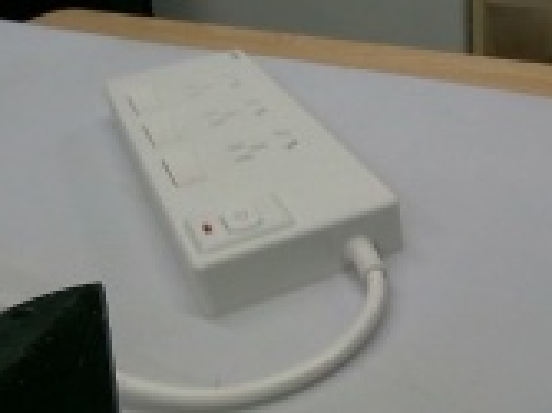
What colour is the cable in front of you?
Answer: The cable is white.
Which is further into the scene, the point at (490, 117) or the white power strip at pixel (242, 173)?
Answer: Looks like the point at (490, 117).
Camera-to-point at (391, 77) range? A rough figure will do.
Answer: 451 mm or so.
Which of the two, the point at (464, 44) or the point at (223, 256), is further from the camera?
Answer: The more distant is the point at (464, 44).
How much distance separates the camera from the point at (137, 322)? A rough figure will do.
Answer: About 285 mm from the camera.
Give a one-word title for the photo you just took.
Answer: Electronics
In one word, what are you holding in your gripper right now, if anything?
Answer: Nothing
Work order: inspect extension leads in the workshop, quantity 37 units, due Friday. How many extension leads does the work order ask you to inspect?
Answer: 37 units
